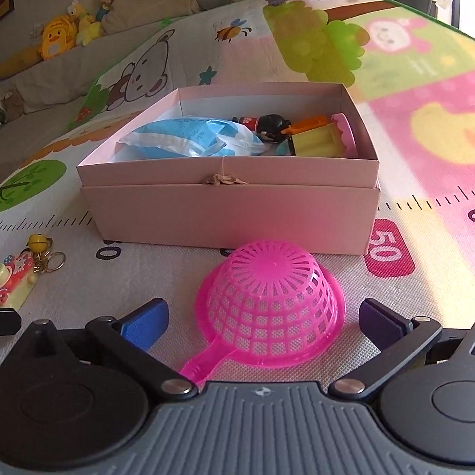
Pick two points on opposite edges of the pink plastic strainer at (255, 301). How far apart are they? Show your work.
Real span ≈ 5.5 cm
Edges: (245, 244), (268, 368)
Apparent span = √((268 − 245)² + (368 − 244)²) = 126 px
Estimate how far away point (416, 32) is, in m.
0.35
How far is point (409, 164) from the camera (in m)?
0.26
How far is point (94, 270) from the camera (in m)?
0.19
